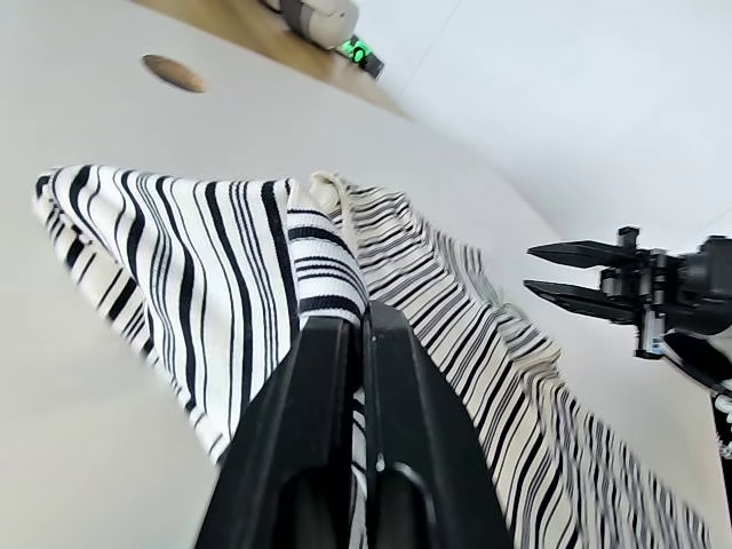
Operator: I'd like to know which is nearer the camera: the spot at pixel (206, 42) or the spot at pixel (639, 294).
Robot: The spot at pixel (639, 294).
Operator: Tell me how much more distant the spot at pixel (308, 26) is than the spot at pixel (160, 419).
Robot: Approximately 466 mm.
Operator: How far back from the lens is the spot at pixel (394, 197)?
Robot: Approximately 367 mm.
